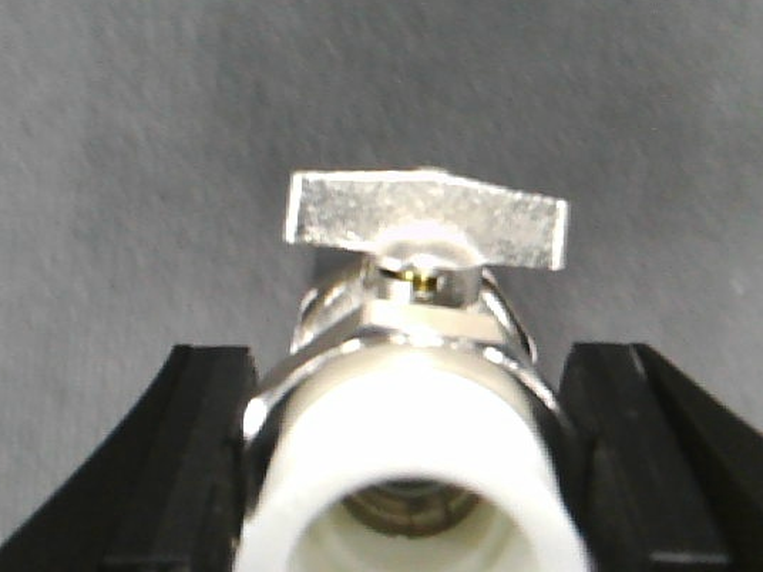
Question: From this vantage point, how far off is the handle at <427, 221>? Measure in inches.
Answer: ~4.9 in

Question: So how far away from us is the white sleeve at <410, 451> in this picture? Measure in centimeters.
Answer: ~8.7 cm

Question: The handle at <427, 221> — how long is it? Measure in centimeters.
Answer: ~5.0 cm

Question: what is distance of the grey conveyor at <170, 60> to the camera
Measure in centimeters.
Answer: ~17.7 cm

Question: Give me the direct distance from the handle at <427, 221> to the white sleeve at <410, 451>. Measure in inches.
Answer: ~1.9 in

